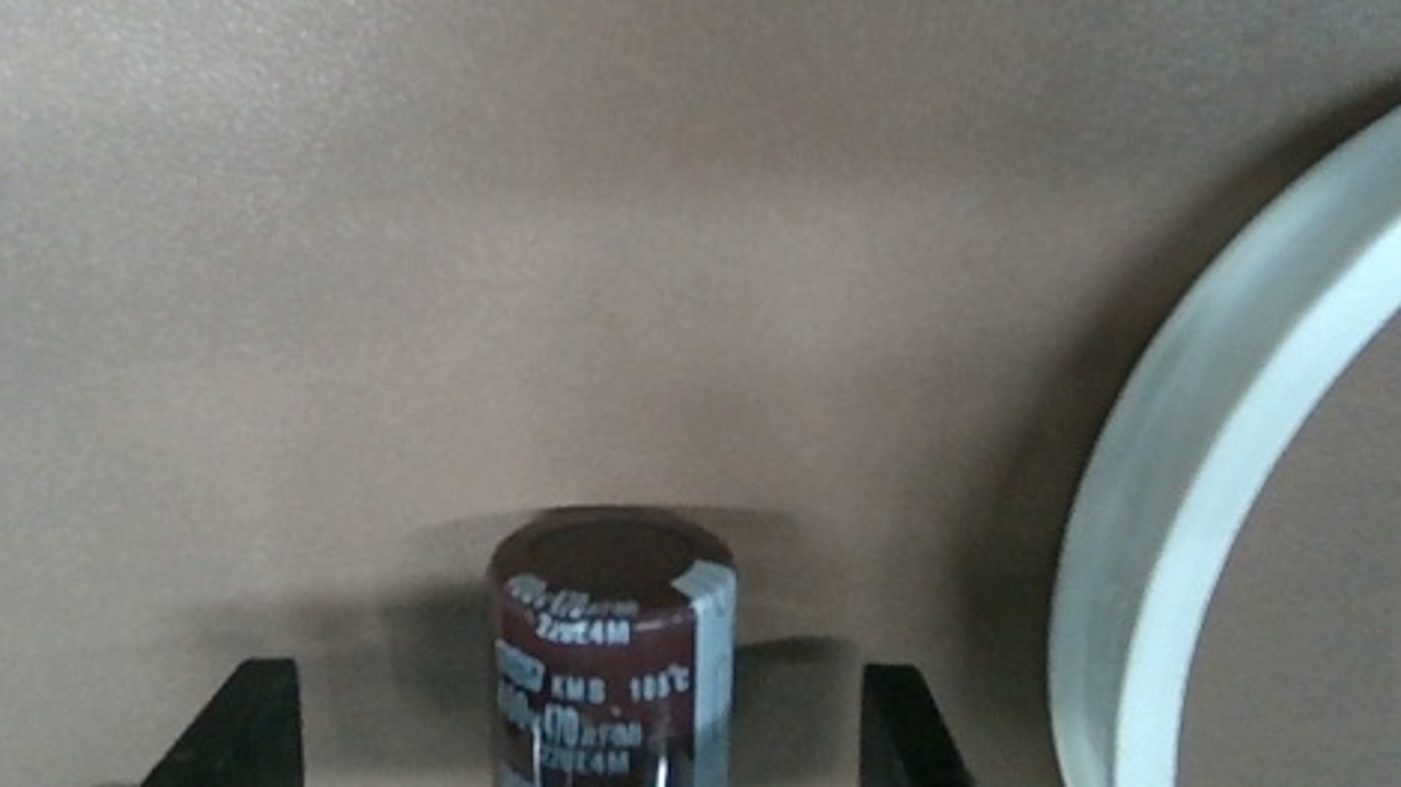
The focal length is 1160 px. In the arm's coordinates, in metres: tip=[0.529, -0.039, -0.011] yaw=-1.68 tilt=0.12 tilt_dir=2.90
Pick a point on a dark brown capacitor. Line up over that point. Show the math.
Dark brown capacitor: at (606, 728)
Where the gripper would land: (577, 744)
Offset right in the picture ≈ 0.007 m
Offset up in the picture ≈ 0.022 m
Picture right, in the arm's axes = (cos(yaw), sin(yaw)) = (cos(-1.68), sin(-1.68)) = (-0.109, -0.994)
Picture up, in the arm's axes = (-sin(yaw), cos(yaw)) = (0.994, -0.109)
Move = offset right × picture right + offset up × picture up = 0.007 × (-0.109, -0.994) + 0.022 × (0.994, -0.109) = (0.021, -0.009) m
Target = tip + move = (0.529, -0.039) + (0.021, -0.009) = (0.550, -0.048) m
Distance to move = √(0.021² + (-0.009)²) = 0.023 m
Lined up already (within 0.02 m)? 0.023 ≥ 0.02, so no
